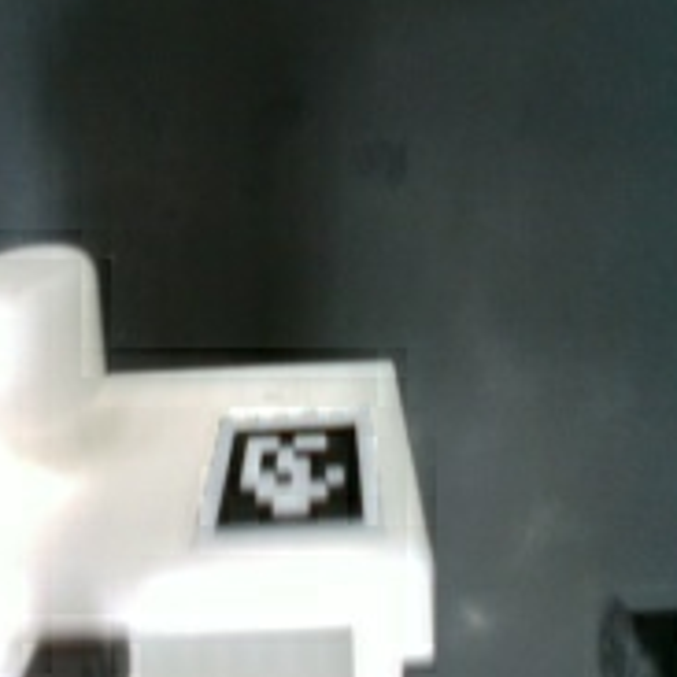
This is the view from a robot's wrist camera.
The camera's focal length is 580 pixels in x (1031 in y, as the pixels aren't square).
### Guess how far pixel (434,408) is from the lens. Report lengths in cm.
16.5 cm

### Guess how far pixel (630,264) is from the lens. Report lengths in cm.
15.8 cm

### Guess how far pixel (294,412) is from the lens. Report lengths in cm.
9.8 cm

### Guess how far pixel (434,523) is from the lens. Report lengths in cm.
17.3 cm

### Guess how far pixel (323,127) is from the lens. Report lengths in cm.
14.8 cm

